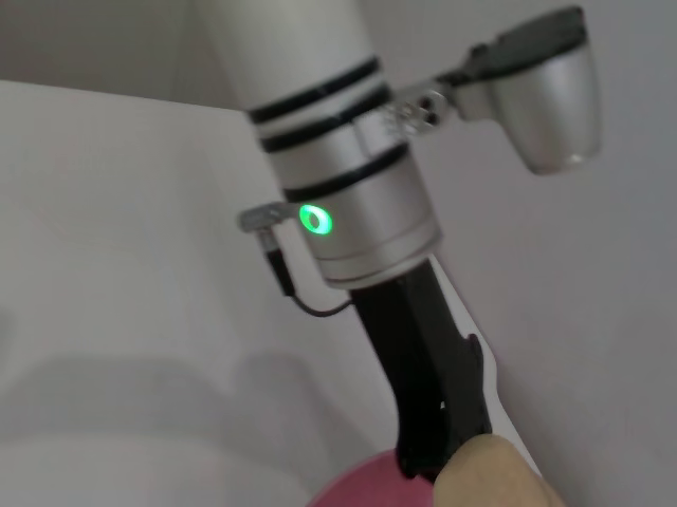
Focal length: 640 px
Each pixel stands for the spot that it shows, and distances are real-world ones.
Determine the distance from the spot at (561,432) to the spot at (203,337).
30.2 cm.
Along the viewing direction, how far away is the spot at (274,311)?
54.8 cm.
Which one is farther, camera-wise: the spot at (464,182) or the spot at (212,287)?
The spot at (464,182).
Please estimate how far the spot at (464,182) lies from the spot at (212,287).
26.7 cm.
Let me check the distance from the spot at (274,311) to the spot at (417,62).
33.0 cm.
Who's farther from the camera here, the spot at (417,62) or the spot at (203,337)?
The spot at (417,62).
